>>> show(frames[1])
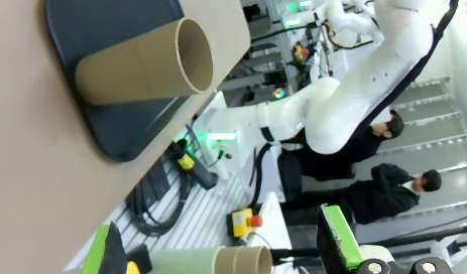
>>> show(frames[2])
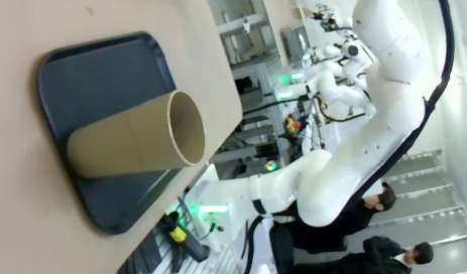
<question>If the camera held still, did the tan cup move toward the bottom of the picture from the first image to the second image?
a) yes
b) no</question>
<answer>a</answer>
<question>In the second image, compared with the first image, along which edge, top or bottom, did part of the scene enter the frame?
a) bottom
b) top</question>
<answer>b</answer>
